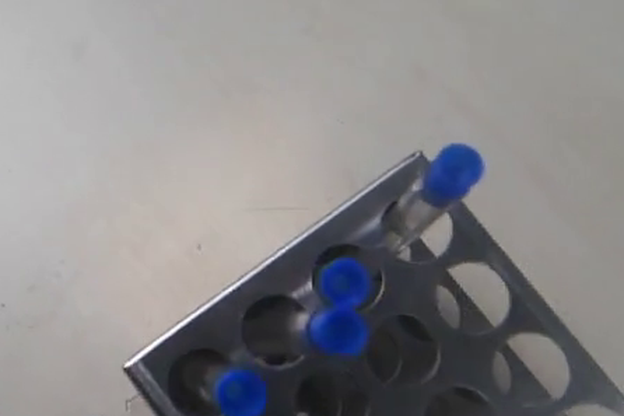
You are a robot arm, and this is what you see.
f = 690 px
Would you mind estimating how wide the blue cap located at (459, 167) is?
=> ~0.4 inches
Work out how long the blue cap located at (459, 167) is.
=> ~0.6 inches
